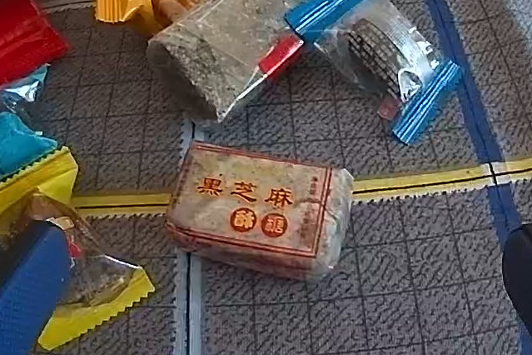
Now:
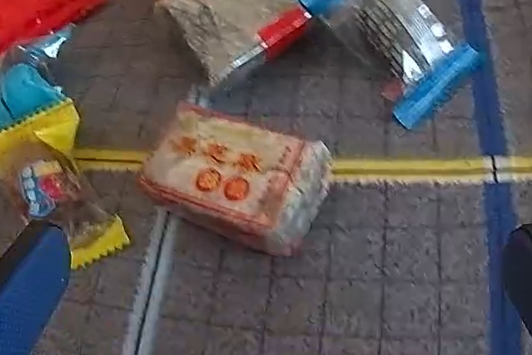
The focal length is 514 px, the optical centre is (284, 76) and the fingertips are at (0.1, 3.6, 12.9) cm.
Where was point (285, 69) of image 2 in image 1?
[278, 97]
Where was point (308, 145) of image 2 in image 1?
[334, 173]
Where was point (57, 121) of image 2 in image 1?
[55, 172]
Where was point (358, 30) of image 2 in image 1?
[352, 54]
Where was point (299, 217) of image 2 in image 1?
[336, 243]
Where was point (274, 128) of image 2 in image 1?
[292, 159]
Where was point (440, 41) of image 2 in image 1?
[428, 58]
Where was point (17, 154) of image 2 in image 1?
[17, 212]
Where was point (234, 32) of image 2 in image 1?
[234, 65]
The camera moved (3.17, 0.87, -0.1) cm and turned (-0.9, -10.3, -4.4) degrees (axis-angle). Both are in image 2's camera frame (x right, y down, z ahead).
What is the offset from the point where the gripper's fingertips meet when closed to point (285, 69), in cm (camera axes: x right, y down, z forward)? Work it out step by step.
Match in image 1: (278, 97)
Lens distortion: small
Without the rotation = (278, 97) rotated by (0.9, 10.3, 4.4) degrees = (370, 92)
Disparity in x = 370 - 285 = 85 px
Pixels from centre = 370 - 284 = 86 px
Depth = (focal length * move right - pixels from centre * move ahead) / disparity = (514 * 3.17 - 86 * (-0.1)) / 85 = (1629.38 - (-8.6)) / 85 = 1637.98 / 85 = 19.3 cm
Right of the camera = (x - centre x) * depth / focal length = (285 - 284) * 19.3 / 514 = 0.0 cm
Down from the camera = (y - centre y) * depth / focal length = (69 - 76) * 19.3 / 514 = -0.3 cm
From the fingertips = (right, down, depth) - fingertips = (0.0, -0.3, 19.3) - (0.1, 3.6, 12.9) = (-0.1, -3.9, 6.4) cm
Between the fingers? no
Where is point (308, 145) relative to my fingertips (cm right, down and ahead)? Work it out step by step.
Match in image 1: (334, 173)
Lens distortion: small
Without the rotation = (334, 173) rotated by (0.9, 10.3, 4.4) degrees = (422, 175)
Disparity in x = 422 - 308 = 114 px
Pixels from centre = 422 - 284 = 138 px
Depth = (focal length * move right - pixels from centre * move ahead) / disparity = (514 * 3.17 - 138 * (-0.1)) / 114 = (1629.38 - (-13.8)) / 114 = 1643.18 / 114 = 14.4 cm
Right of the camera = (x - centre x) * depth / focal length = (308 - 284) * 14.4 / 514 = 0.7 cm
Down from the camera = (y - centre y) * depth / focal length = (145 - 76) * 14.4 / 514 = 1.9 cm
From the fingertips = (right, down, depth) - fingertips = (0.7, 1.9, 14.4) - (0.1, 3.6, 12.9) = (0.6, -1.7, 1.5) cm
Between the fingers? no
